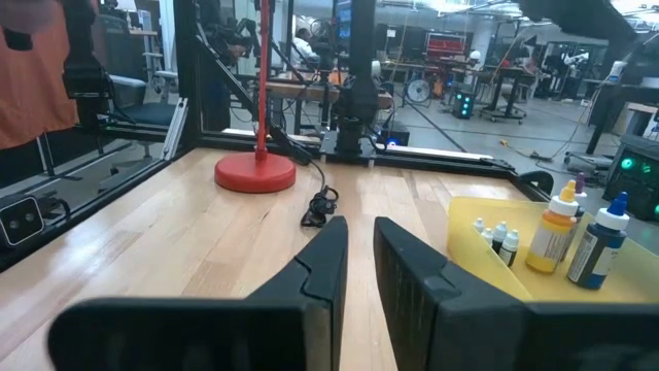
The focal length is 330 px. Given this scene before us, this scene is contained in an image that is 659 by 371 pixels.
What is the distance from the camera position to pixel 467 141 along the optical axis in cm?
346.4

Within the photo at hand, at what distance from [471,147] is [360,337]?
3.313 m

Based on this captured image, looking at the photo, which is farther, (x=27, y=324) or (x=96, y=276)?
(x=96, y=276)

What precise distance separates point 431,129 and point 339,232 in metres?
3.759

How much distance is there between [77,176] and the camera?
564mm

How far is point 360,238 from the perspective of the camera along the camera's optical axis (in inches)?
18.06

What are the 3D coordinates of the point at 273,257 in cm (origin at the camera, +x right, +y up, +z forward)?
(-6.8, -8.4, 40.1)

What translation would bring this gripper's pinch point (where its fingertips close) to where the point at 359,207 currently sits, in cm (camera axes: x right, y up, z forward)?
(3.8, -1.5, 44.2)

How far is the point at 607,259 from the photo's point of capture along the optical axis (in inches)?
14.93

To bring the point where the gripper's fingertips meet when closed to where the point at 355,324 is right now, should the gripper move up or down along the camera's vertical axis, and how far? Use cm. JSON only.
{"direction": "down", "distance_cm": 11.0}

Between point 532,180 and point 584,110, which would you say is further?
point 584,110

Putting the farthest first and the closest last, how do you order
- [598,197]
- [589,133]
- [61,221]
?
[589,133] → [598,197] → [61,221]

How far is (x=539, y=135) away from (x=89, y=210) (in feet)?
14.870

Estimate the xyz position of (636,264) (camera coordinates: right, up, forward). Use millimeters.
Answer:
(360, -91, 389)

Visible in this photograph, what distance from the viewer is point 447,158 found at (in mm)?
809

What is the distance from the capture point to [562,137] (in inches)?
148.99

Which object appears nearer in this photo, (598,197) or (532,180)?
(532,180)

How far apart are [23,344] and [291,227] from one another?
290mm

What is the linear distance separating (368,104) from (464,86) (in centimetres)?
380.3

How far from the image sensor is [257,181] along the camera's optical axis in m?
0.558

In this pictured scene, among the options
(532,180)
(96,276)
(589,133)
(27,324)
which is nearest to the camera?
(27,324)

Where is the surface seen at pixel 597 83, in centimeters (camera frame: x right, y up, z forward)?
(304.1, 117.0, 376.0)

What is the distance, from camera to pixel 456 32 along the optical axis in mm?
3739

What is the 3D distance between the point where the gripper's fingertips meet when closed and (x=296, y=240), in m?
0.337

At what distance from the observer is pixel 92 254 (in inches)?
14.71

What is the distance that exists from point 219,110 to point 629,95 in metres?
4.388

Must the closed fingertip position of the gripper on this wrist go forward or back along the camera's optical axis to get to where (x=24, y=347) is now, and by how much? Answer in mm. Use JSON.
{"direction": "forward", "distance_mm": 149}
